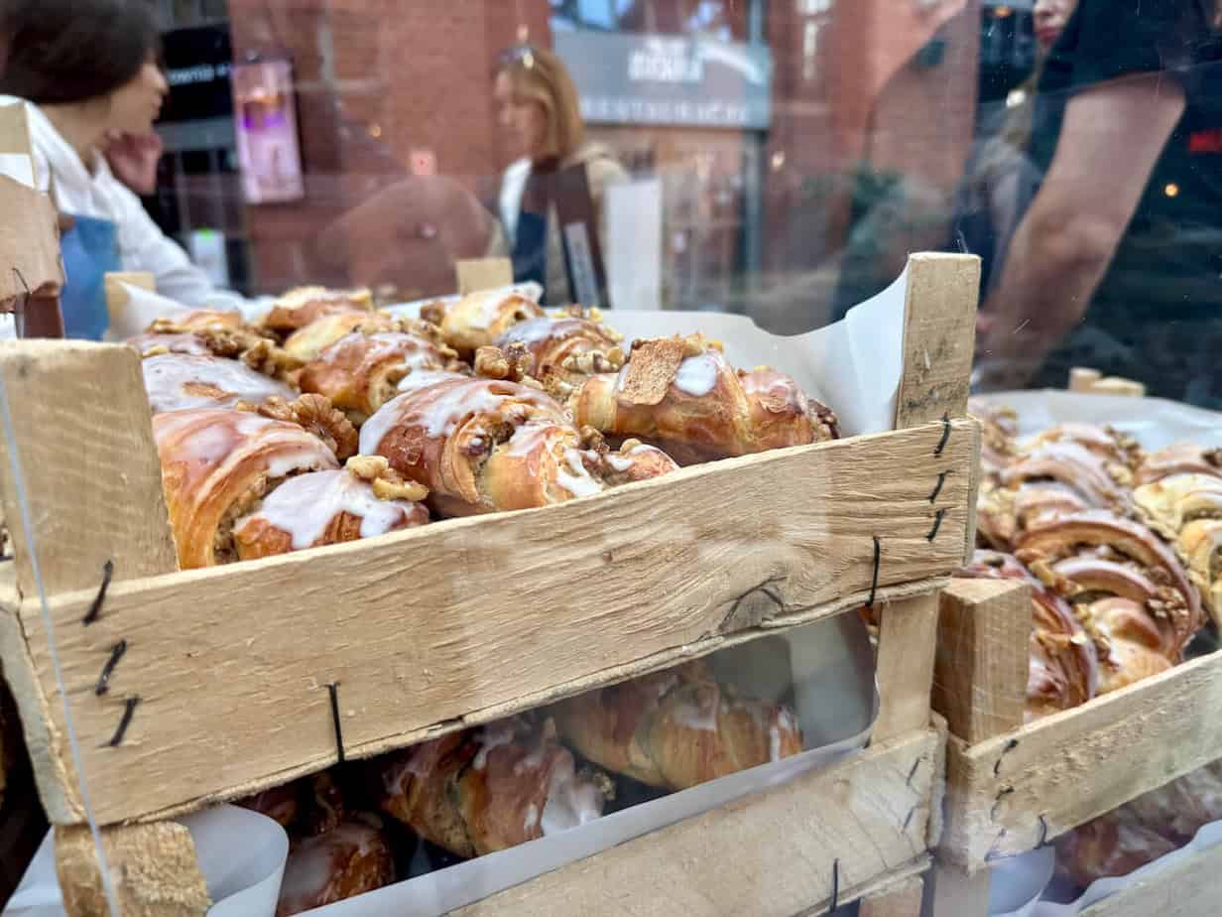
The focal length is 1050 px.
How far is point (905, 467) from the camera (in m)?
0.489
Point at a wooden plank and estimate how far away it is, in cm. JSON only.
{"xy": [937, 337], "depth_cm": 48.3}
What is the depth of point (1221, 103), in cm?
67.6
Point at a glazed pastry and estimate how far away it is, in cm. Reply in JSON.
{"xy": [699, 404], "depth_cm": 49.4}
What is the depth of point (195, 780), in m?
0.388
